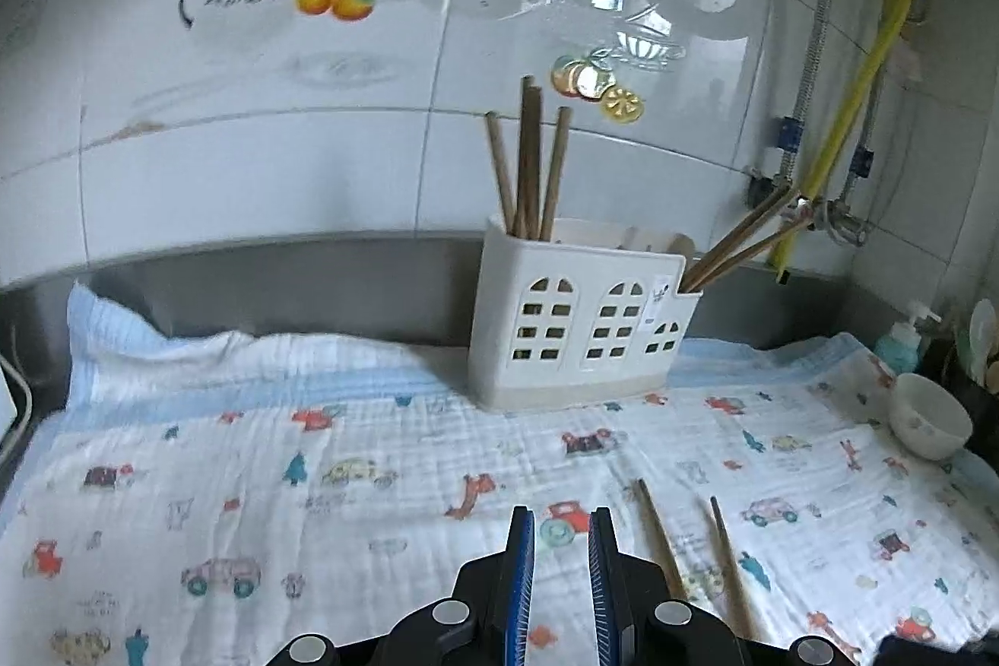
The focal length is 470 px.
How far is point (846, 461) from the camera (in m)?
0.406
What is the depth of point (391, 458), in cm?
30.1
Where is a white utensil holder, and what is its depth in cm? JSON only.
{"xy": [584, 315], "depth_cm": 34.2}
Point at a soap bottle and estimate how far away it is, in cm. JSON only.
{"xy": [896, 349], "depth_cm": 50.6}
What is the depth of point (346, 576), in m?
0.220
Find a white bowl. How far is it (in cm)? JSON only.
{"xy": [913, 397], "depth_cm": 47.2}
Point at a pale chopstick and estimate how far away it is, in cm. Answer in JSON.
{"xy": [490, 119], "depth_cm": 22.0}
